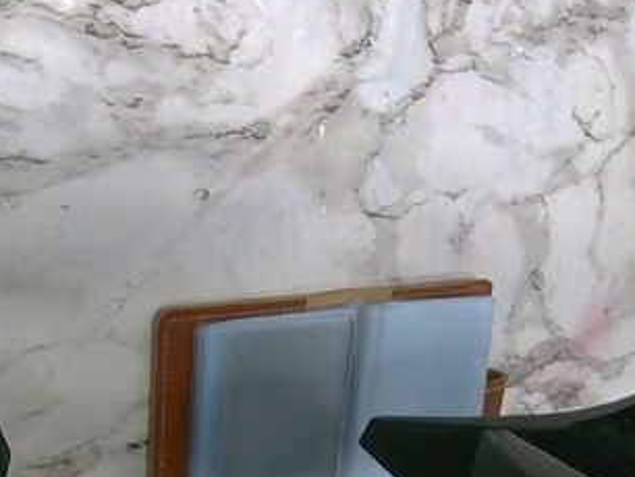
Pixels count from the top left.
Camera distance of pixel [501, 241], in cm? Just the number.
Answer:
35.7
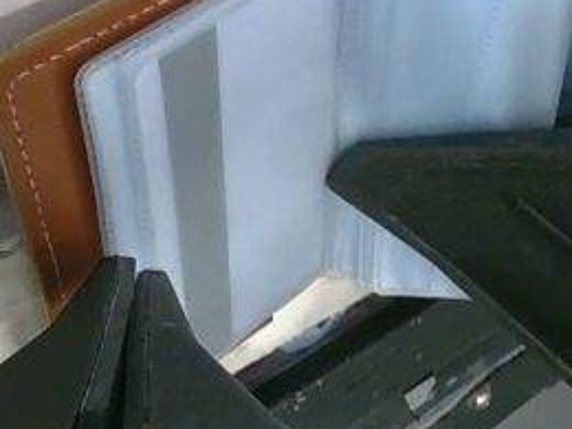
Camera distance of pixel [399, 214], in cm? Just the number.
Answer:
19.5
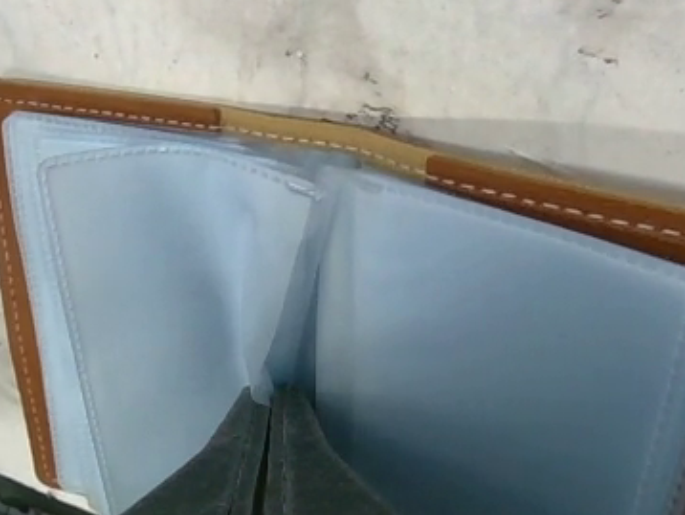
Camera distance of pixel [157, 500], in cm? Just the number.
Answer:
8.6
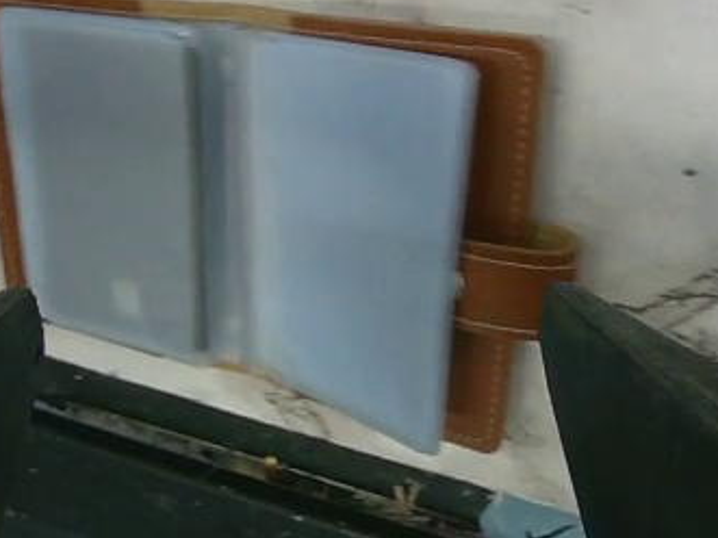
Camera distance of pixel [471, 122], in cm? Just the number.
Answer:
17.3
